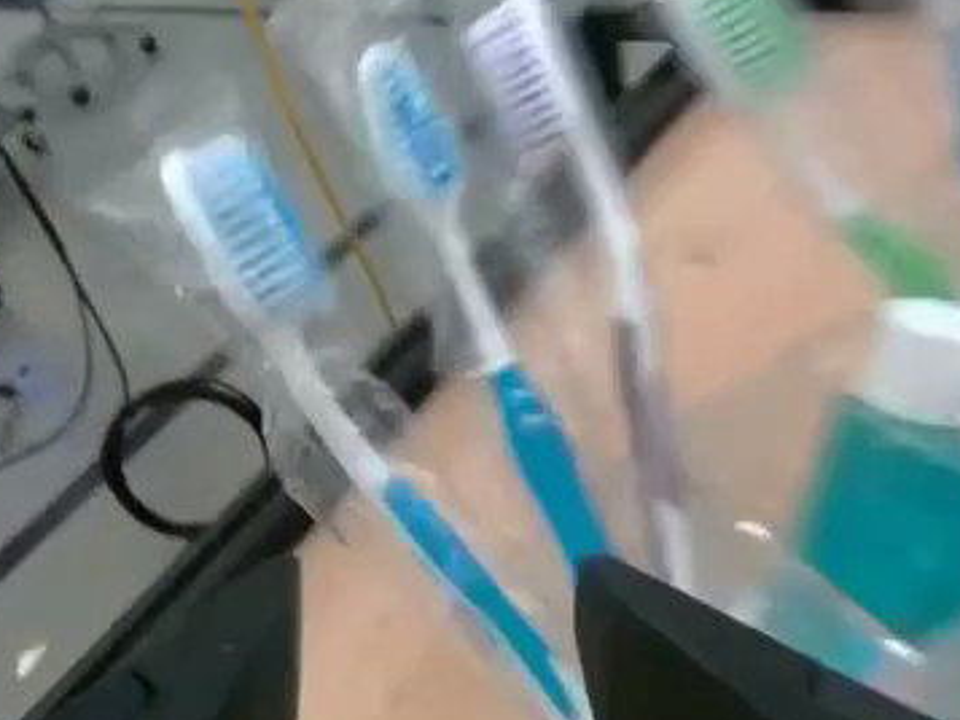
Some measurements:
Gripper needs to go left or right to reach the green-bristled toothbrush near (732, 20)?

right

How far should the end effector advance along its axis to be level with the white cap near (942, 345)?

6.5 centimetres

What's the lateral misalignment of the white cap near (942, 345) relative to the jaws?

right by 10.2 centimetres

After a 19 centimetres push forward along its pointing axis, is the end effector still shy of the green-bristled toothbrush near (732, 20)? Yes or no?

no

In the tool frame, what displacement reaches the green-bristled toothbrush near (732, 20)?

right by 6.1 centimetres, up by 7.3 centimetres, forward by 8.4 centimetres

